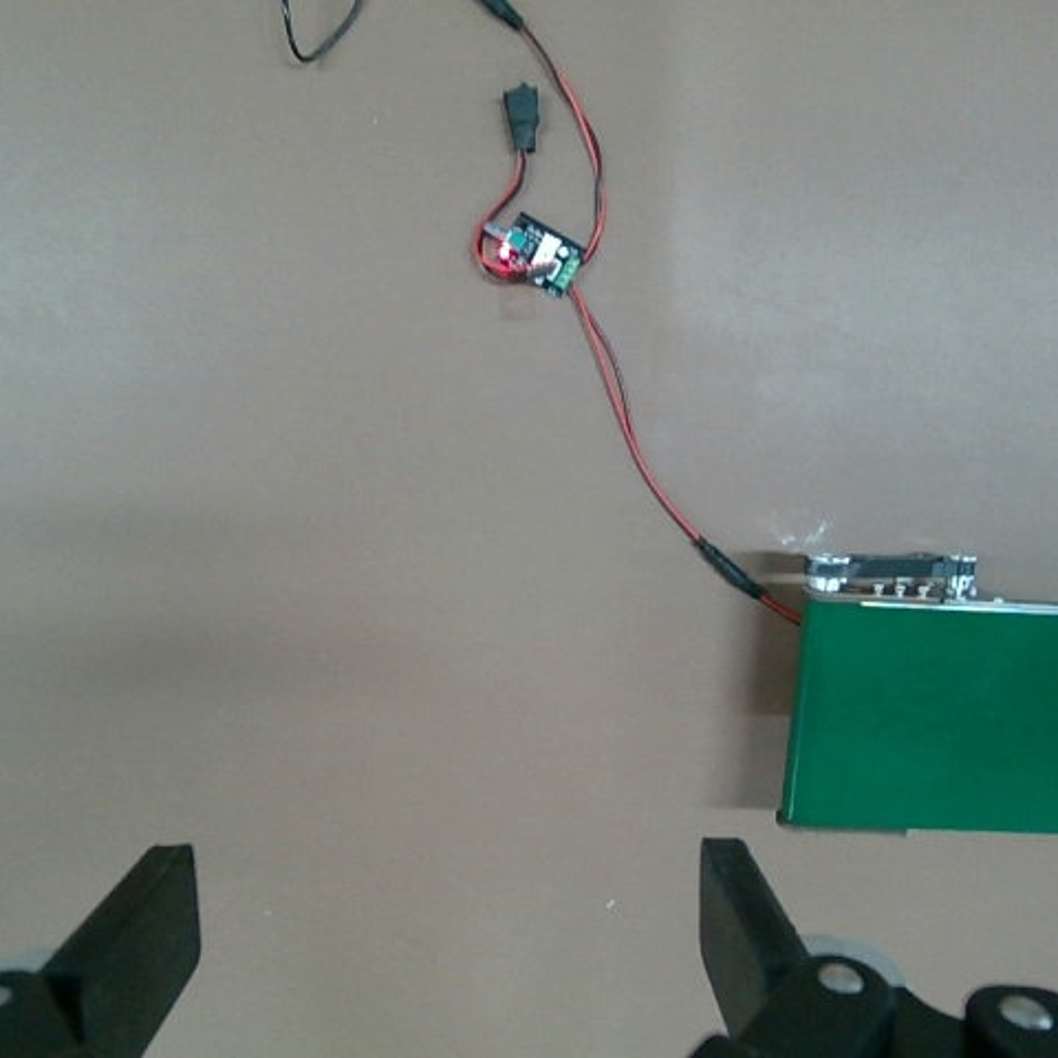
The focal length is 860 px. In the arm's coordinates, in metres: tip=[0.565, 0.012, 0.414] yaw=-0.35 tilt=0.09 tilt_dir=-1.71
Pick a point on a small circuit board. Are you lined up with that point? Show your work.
Small circuit board: at (532, 252)
Going straight down, the gripper lands at: (480, 524)
Gap right in the image ≈ 0.036 m
Gap up in the image ≈ 0.175 m
Image right, in the arm's axes = (cos(yaw), sin(yaw)) = (cos(-0.35), sin(-0.35)) = (0.939, -0.343)
Image up, in the arm's axes = (-sin(yaw), cos(yaw)) = (0.343, 0.939)
Move = gap right * image right + gap up * image up = 0.036 * (0.939, -0.343) + 0.175 * (0.343, 0.939) = (0.094, 0.152) m
Goal = tip + move = (0.565, 0.012) + (0.094, 0.152) = (0.659, 0.164) m
Distance to move = sqrt(0.094^2 + 0.152^2) = 0.179 m
Lined up (within 0.02 m)? 0.179 >= 0.02, so no
